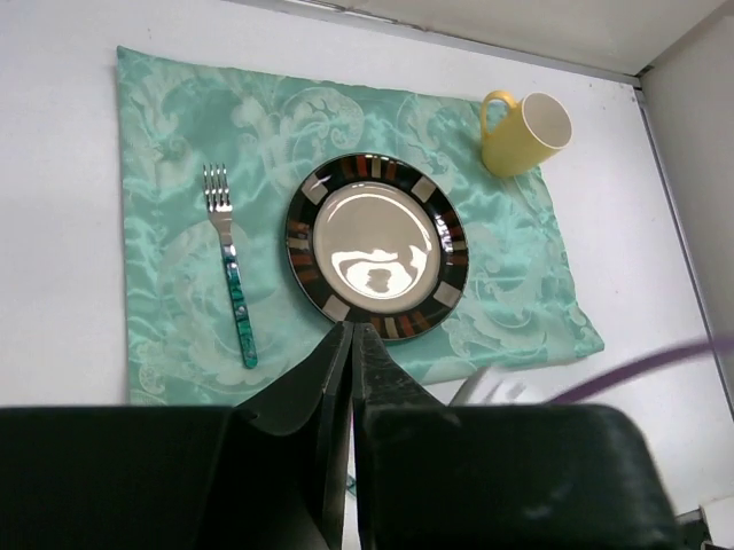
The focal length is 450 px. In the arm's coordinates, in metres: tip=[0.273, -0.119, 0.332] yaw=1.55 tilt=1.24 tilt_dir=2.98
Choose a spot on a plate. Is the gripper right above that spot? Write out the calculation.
Plate: pixel (375, 240)
Going straight down, the gripper lands at: (245, 397)
Gap right in the image ≈ 0.133 m
Gap up in the image ≈ 0.183 m
Image right, in the arm's axes = (cos(yaw), sin(yaw)) = (cos(1.55), sin(1.55)) = (0.021, 1.000)
Image up, in the arm's axes = (-sin(yaw), cos(yaw)) = (-1.000, 0.021)
Move = gap right × image right + gap up × image up = 0.133 × (0.021, 1.000) + 0.183 × (-1.000, 0.021) = (-0.180, 0.137) m
Target = tip + move = (0.273, -0.119) + (-0.180, 0.137) = (0.093, 0.018) m
Length of the move = √((-0.180)² + 0.137²) = 0.226 m
Lined up (within 0.02 m)? 0.226 ≥ 0.02, so no
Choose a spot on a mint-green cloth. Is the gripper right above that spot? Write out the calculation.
Mint-green cloth: pixel (271, 126)
Going straight down, the gripper lands at: (245, 397)
Gap right in the image ≈ 0.003 m
Gap up in the image ≈ 0.301 m
Image right, in the arm's axes = (cos(yaw), sin(yaw)) = (cos(1.55), sin(1.55)) = (0.021, 1.000)
Image up, in the arm's axes = (-sin(yaw), cos(yaw)) = (-1.000, 0.021)
Move = gap right × image right + gap up × image up = 0.003 × (0.021, 1.000) + 0.301 × (-1.000, 0.021) = (-0.301, 0.009) m
Target = tip + move = (0.273, -0.119) + (-0.301, 0.009) = (-0.028, -0.110) m
Length of the move = √((-0.301)² + 0.009²) = 0.301 m
Lined up (within 0.02 m)? 0.301 ≥ 0.02, so no
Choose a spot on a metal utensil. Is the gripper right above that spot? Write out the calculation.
Metal utensil: pixel (215, 177)
Going straight down, the gripper lands at: (245, 397)
Gap right in the image ≈ -0.051 m
Gap up in the image ≈ 0.227 m
Image right, in the arm's axes = (cos(yaw), sin(yaw)) = (cos(1.55), sin(1.55)) = (0.021, 1.000)
Image up, in the arm's axes = (-sin(yaw), cos(yaw)) = (-1.000, 0.021)
Move = gap right × image right + gap up × image up = -0.051 × (0.021, 1.000) + 0.227 × (-1.000, 0.021) = (-0.228, -0.046) m
Target = tip + move = (0.273, -0.119) + (-0.228, -0.046) = (0.045, -0.165) m
Length of the move = √((-0.228)² + (-0.046)²) = 0.233 m
Lined up (within 0.02 m)? 0.233 ≥ 0.02, so no
